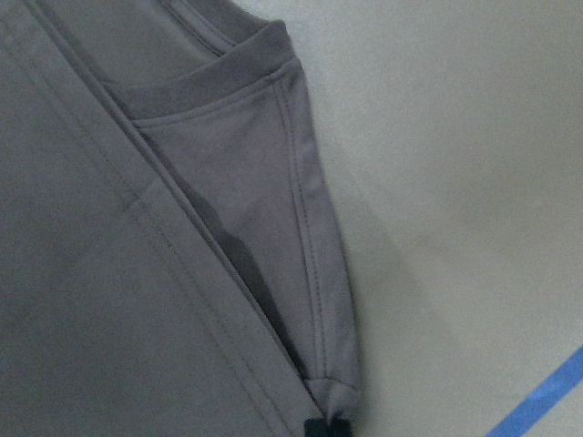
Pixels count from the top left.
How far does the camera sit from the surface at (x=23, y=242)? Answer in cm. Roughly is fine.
The depth is 21 cm.
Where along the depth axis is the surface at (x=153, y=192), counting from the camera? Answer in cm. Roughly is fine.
The camera is 20 cm from the surface at (x=153, y=192).
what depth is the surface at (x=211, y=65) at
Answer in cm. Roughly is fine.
About 19 cm from the camera.
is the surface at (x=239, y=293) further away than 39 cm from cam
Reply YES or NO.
NO
